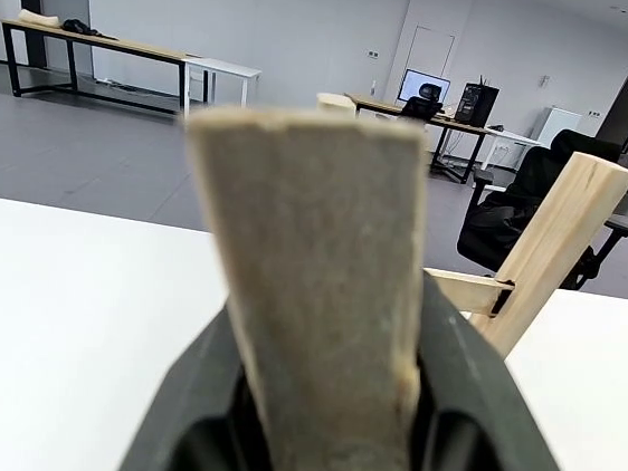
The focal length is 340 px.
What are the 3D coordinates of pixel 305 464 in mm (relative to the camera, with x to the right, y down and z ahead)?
(-2, 43, 62)

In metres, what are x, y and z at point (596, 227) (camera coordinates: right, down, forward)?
(0.165, -0.005, 0.201)

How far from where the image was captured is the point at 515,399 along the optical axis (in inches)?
2.11

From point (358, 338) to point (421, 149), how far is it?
31 mm

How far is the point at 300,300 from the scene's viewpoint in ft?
0.18

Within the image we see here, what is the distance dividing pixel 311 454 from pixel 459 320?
0.125 ft

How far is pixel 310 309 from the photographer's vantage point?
0.179 feet

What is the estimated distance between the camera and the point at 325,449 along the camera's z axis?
0.06m

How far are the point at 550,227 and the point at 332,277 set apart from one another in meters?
0.22

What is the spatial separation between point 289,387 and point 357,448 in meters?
0.02

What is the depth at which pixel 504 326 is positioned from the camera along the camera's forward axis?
22.5 cm

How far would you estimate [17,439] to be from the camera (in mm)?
203

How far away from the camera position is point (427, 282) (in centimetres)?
7.4

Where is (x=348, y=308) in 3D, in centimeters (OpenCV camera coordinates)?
(0.6, 1.2, 5.5)

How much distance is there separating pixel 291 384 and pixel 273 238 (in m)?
0.03

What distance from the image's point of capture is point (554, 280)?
216 millimetres

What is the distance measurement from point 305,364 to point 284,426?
0.01 metres

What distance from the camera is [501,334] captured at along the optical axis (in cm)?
22.5
